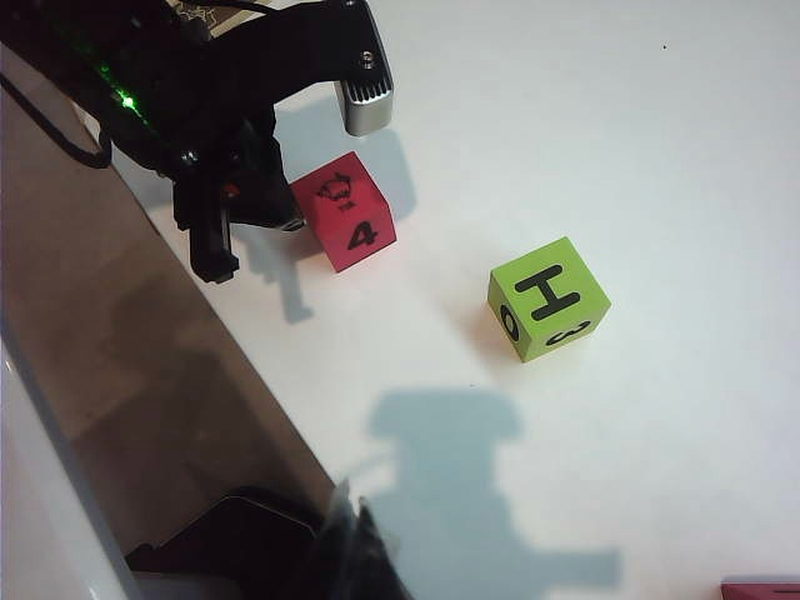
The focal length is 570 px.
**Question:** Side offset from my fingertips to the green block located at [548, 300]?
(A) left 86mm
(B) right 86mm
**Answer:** B

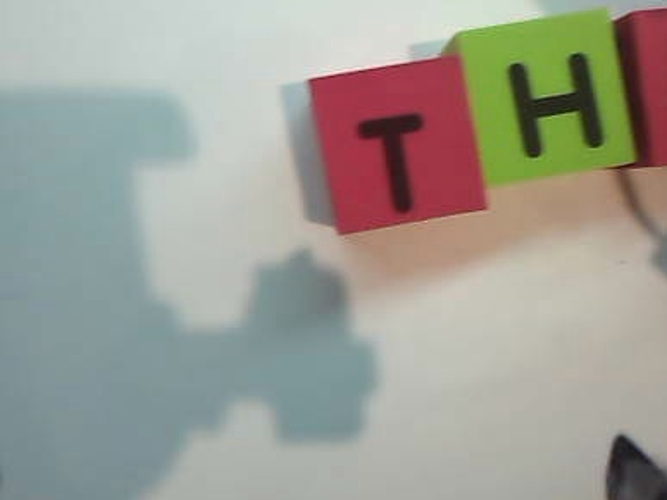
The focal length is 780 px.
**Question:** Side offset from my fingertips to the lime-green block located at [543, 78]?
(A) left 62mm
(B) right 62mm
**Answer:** B

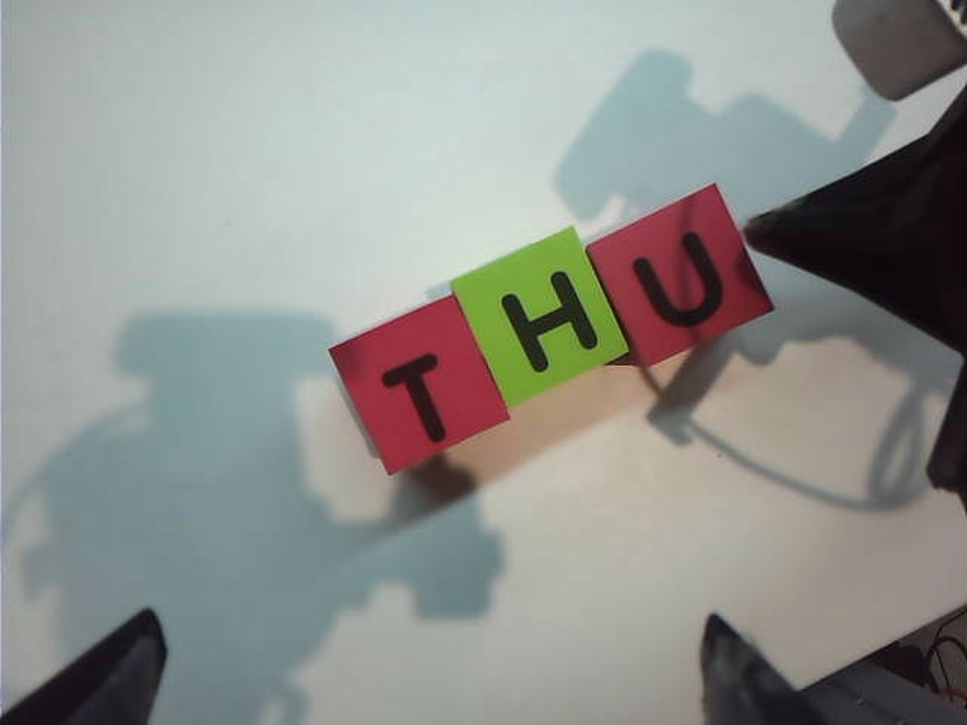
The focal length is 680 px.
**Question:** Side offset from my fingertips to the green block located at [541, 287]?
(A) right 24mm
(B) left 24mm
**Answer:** A

